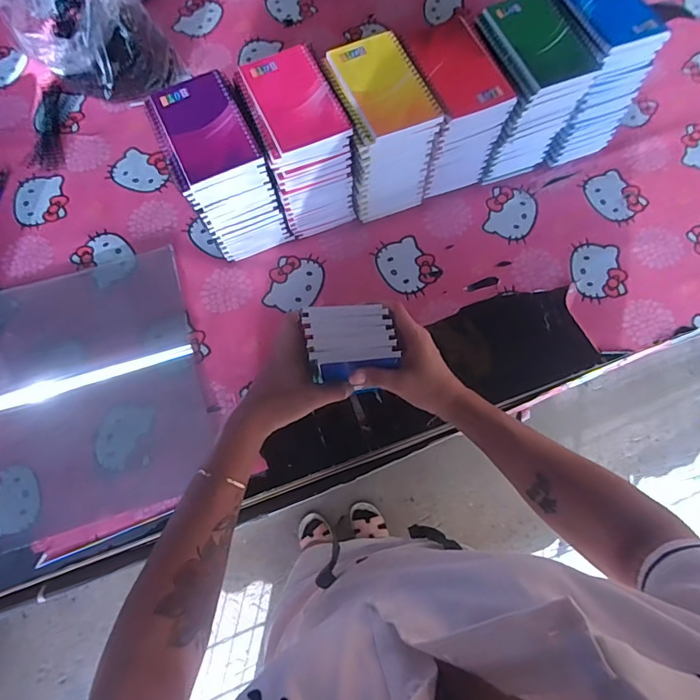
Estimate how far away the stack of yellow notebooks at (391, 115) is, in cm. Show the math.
Opposite edges: (372, 35), (410, 208)
True size ≈ 21.9 cm
Size in the image = √((410 − 372)² + (208 − 35)²) = 177 px
Focal length ≈ 460 px
Depth = focal length × true size ÷ size in the image = 460 × 21.9 ÷ 177 = 56.9 cm
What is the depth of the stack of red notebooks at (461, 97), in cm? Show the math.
Opposite edges: (454, 18), (475, 183)
True size ≈ 21.2 cm
Size in the image = √((475 − 454)² + (183 − 18)²) = 166 px
Depth = focal length × true size ÷ size in the image = 460 × 21.2 ÷ 166 = 58.7 cm
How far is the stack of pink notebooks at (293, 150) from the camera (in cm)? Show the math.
Opposite edges: (276, 53), (340, 225)
True size ≈ 22.8 cm
Size in the image = √((340 − 276)² + (225 − 53)²) = 184 px
Depth = focal length × true size ÷ size in the image = 460 × 22.8 ÷ 184 = 57.0 cm
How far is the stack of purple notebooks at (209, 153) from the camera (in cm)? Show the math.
Opposite edges: (176, 84), (261, 252)
True size ≈ 22.9 cm
Size in the image = √((261 − 176)² + (252 − 84)²) = 188 px
Depth = focal length × true size ÷ size in the image = 460 × 22.9 ÷ 188 = 56.0 cm
